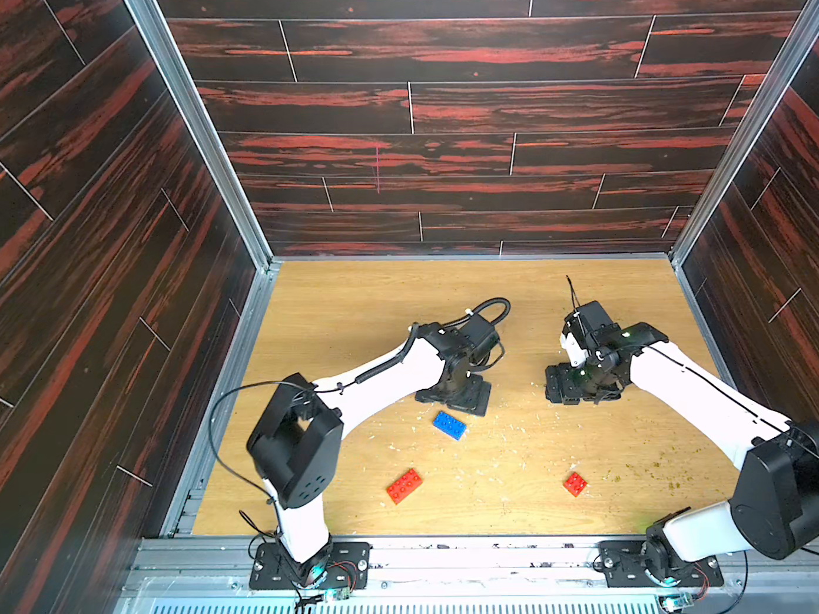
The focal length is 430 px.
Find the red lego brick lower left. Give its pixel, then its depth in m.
(407, 484), 0.829 m
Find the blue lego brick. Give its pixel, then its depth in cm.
(444, 422), 90.3 cm
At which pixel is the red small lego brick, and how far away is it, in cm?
(576, 484), 82.5 cm
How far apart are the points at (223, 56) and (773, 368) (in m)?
1.265
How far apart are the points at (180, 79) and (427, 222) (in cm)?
60.5
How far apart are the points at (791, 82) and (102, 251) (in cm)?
128.5
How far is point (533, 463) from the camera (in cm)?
86.8
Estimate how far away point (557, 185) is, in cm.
105.9
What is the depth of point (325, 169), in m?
1.012
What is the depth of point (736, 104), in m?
0.917
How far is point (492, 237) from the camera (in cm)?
119.1
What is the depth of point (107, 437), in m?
0.700
